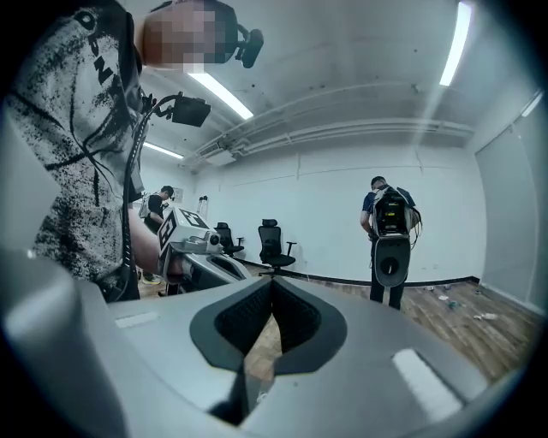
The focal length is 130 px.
(1) What depth would a depth sensor at the camera report for point x=293, y=188?
A. 1.67 m
B. 1.00 m
C. 2.80 m
Solution: C.
(2) Between point x=247, y=150 and point x=293, y=188, what's the distance?
A. 6.24 m
B. 2.40 m
C. 1.49 m
D. 3.87 m
Solution: C.
(3) Need depth of point x=205, y=198 from the camera.
A. 2.53 m
B. 4.32 m
Solution: B.
(4) Is point x=330, y=253 in front of point x=310, y=147, as seen from the camera?
A. Yes
B. No
Solution: A.
(5) At what distance from the camera does point x=249, y=171 appear?
A. 6.58 m
B. 0.98 m
C. 3.49 m
D. 1.85 m
Solution: C.
(6) Point x=247, y=150 and point x=372, y=156: which of them is farther from the lens?
A. point x=247, y=150
B. point x=372, y=156
Solution: A.
(7) What's the 3D distance point x=249, y=171 to point x=310, y=147?
A. 2.89 m
B. 1.74 m
C. 1.04 m
D. 4.82 m
Solution: B.
